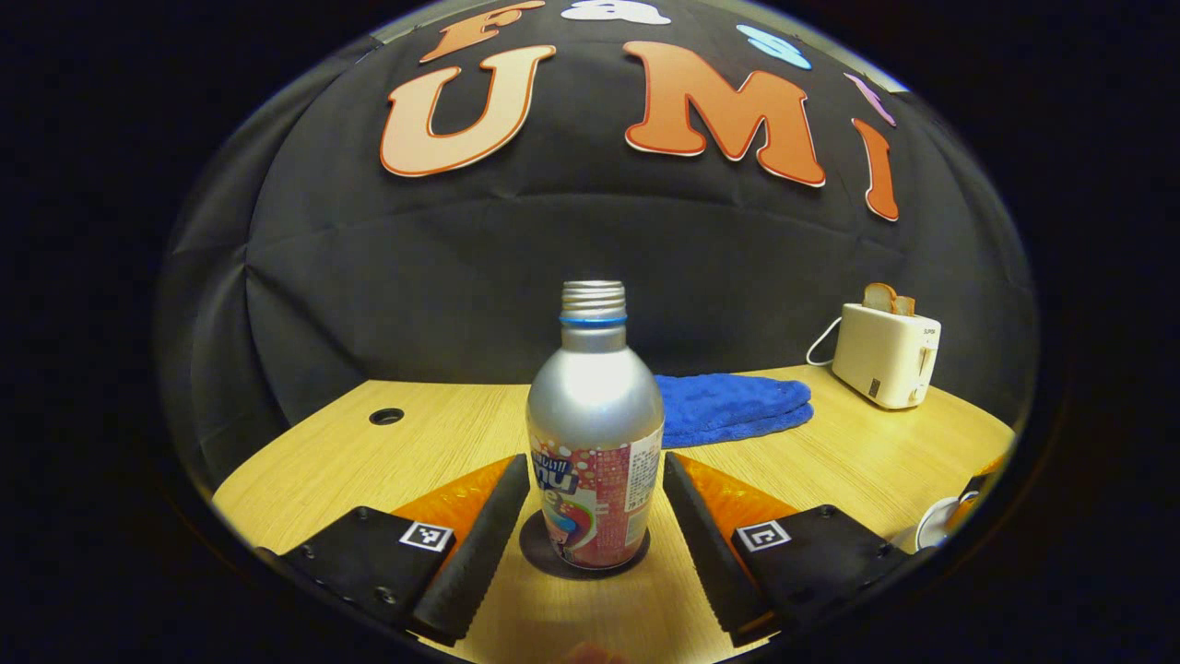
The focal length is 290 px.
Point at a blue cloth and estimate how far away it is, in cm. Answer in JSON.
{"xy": [723, 407], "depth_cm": 31.3}
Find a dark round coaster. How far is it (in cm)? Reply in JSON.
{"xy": [535, 533], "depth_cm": 15.1}
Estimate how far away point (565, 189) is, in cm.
33.6
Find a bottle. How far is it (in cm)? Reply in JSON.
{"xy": [595, 402], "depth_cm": 9.6}
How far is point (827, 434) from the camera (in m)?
0.255
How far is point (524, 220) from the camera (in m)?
0.349
